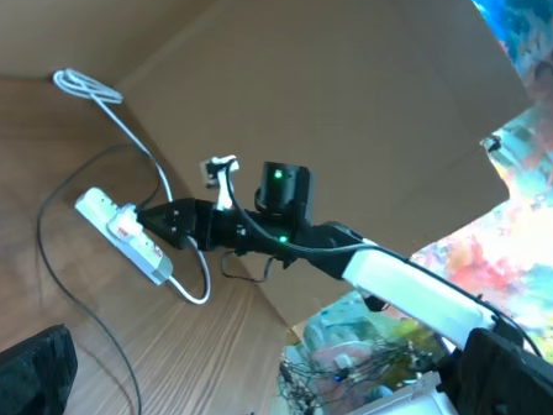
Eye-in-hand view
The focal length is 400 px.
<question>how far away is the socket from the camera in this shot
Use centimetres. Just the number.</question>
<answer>64.7</answer>
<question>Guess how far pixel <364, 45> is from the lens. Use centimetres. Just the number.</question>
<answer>89.2</answer>
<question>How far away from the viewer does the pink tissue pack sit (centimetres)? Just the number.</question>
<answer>Not in this picture.</answer>
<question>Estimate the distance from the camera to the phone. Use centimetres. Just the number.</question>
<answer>Can't see any phone.</answer>
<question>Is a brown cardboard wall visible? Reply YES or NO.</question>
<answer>YES.</answer>
